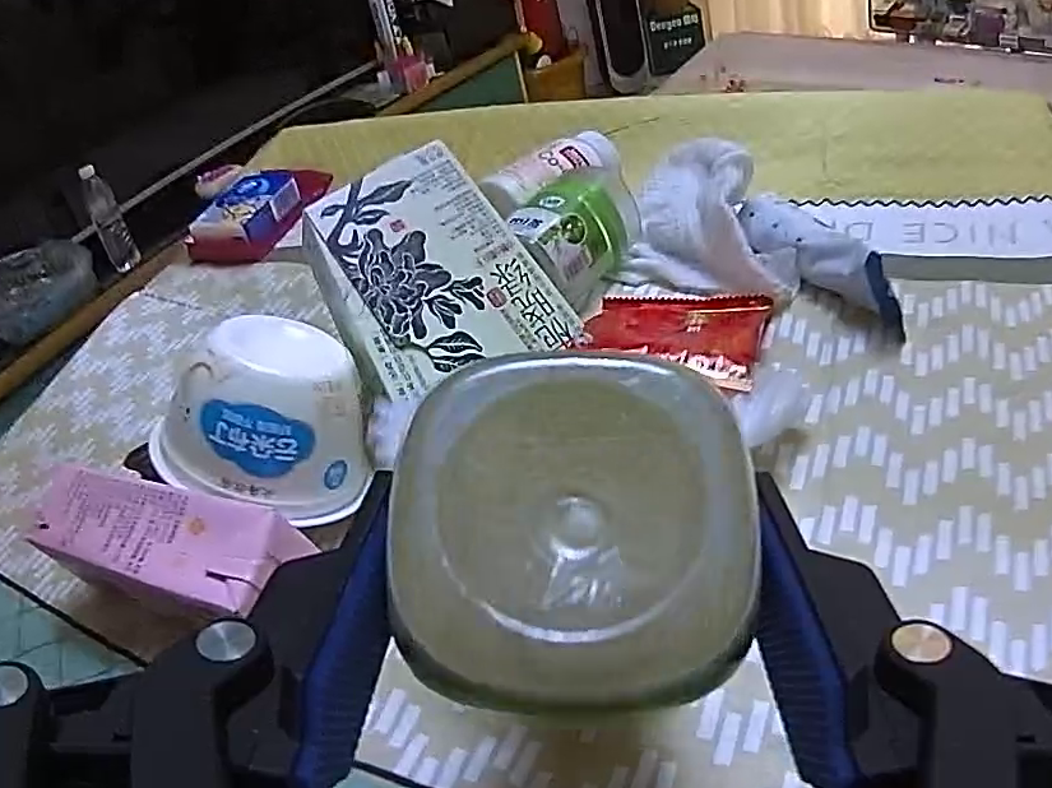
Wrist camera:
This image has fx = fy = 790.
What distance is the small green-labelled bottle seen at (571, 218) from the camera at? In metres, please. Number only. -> 0.378
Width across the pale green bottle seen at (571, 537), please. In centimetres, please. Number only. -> 4.7
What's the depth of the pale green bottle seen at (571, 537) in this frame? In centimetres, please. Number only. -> 9.2
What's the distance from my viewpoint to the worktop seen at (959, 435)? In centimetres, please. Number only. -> 26.9
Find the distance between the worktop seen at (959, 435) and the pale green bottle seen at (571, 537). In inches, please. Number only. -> 9.1
